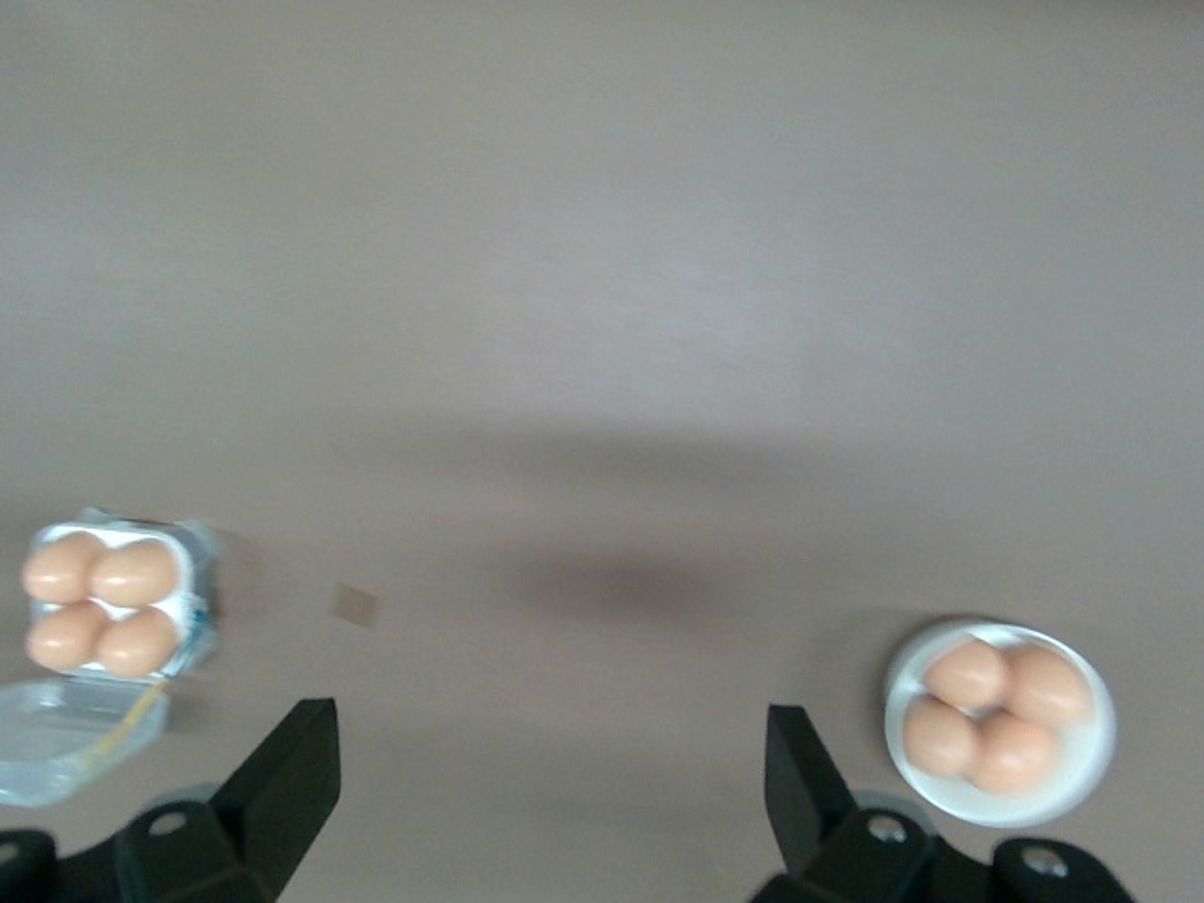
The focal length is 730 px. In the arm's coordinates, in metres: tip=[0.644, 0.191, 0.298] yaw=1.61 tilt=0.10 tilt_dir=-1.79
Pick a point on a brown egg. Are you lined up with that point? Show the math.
Brown egg: at (57, 572)
Where the gripper would land: (629, 505)
Error right in the image ≈ -0.349 m
Error up in the image ≈ -0.035 m
Image right, in the arm's axes = (cos(yaw), sin(yaw)) = (cos(1.61), sin(1.61)) = (-0.039, 0.999)
Image up, in the arm's axes = (-sin(yaw), cos(yaw)) = (-0.999, -0.039)
Move = error right · image right + error up · image up = -0.349 · (-0.039, 0.999) + (-0.035) · (-0.999, -0.039) = (0.049, -0.347) m
New position = tip + move = (0.644, 0.191) + (0.049, -0.347) = (0.693, -0.156) m
Distance to move = √(0.049² + (-0.347)²) = 0.350 m
Lined up (within 0.02 m)? 0.350 ≥ 0.02, so no
